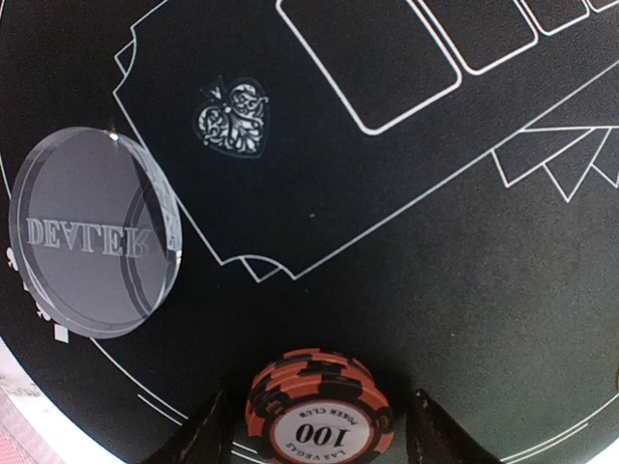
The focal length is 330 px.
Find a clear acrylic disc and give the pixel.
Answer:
(94, 232)

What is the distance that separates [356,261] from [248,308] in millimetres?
32

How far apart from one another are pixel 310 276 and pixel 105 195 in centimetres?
6.0

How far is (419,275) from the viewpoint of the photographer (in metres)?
0.086

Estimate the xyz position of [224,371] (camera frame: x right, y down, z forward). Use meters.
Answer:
(-0.027, 0.040, 0.091)

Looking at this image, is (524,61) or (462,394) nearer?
(524,61)

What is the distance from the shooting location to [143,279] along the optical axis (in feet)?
0.259

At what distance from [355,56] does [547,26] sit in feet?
0.224

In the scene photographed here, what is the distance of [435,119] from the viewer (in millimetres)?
78

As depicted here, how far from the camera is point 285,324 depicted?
88 mm

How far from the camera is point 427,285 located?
87 mm

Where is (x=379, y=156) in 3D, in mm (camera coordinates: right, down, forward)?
(16, -21, 79)

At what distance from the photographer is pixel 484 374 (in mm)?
94

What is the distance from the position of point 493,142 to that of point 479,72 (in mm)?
20

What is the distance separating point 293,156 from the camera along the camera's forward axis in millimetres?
79

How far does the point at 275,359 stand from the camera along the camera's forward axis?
0.293 feet

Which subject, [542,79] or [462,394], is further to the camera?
[462,394]
